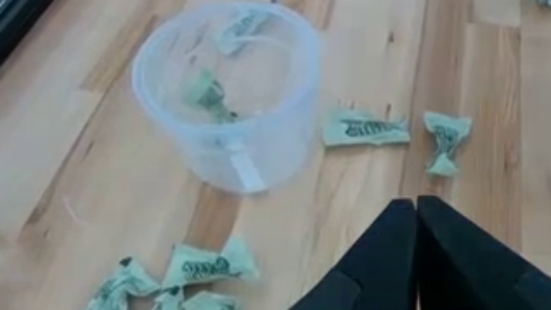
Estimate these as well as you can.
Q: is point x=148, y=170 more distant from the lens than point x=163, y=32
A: Yes.
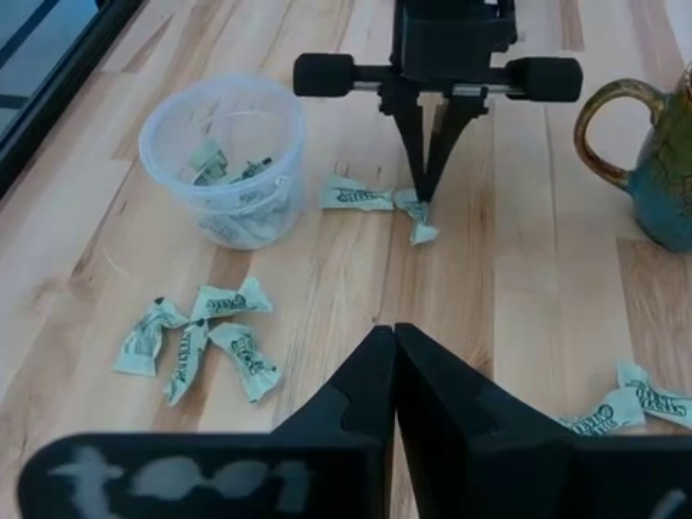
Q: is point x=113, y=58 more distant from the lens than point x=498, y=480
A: Yes.
